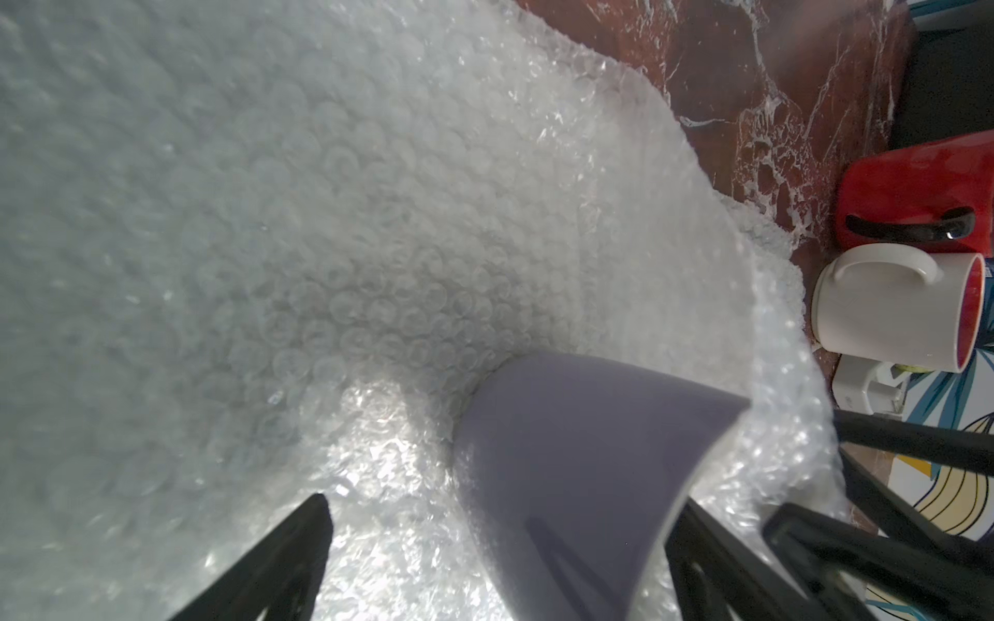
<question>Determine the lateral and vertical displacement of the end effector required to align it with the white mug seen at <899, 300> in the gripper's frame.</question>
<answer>30.6 cm to the right, then 2.5 cm down</answer>
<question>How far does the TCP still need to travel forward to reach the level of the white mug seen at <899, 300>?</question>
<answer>17.4 cm</answer>
